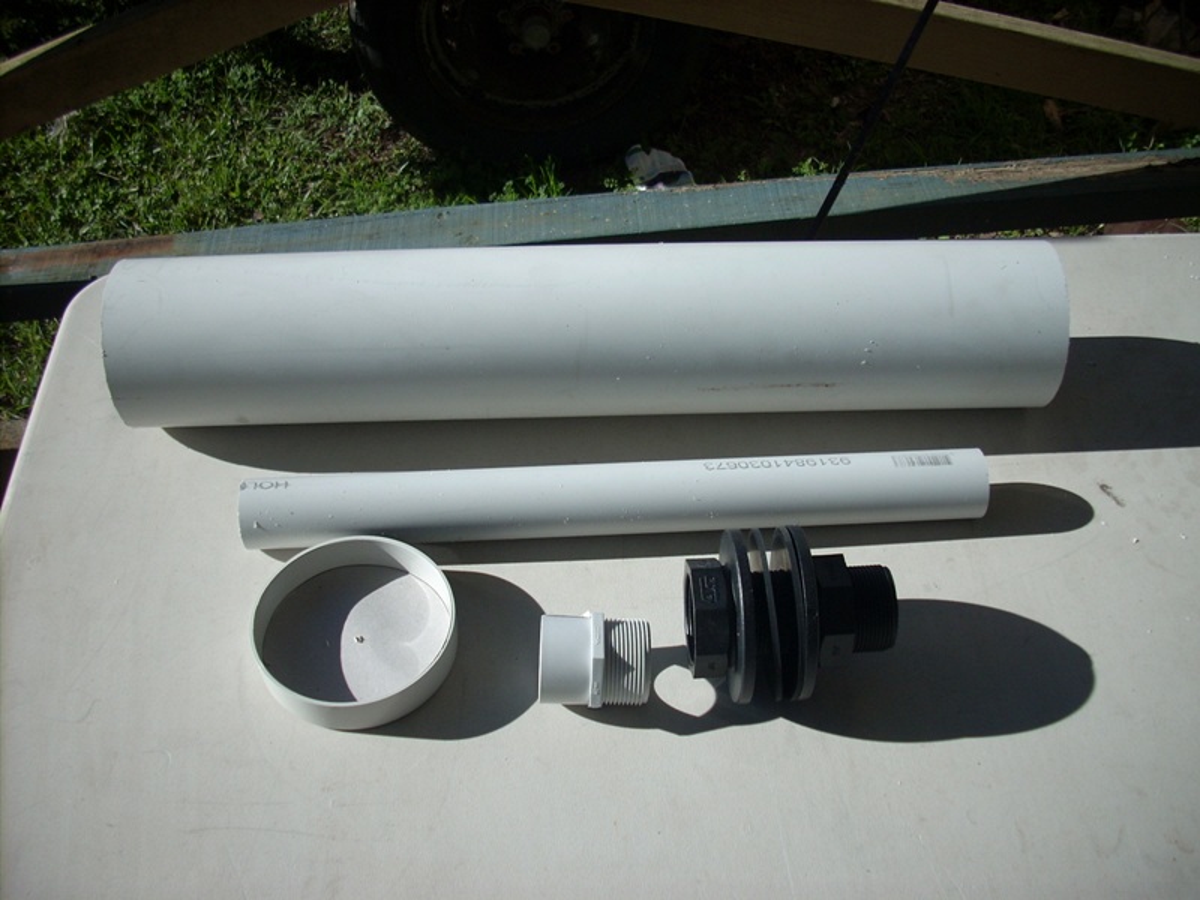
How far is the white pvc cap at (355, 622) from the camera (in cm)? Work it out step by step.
Edges: (250, 633), (458, 634)
Physical span ≈ 11.8 cm
Span in the image = √((458 − 250)² + (634 − 633)²) = 208 px
Focal length ≈ 1280 px
Distance from the camera = focal length × physical span / span in the image = 1280 × 11.8 / 208 = 72.6 cm
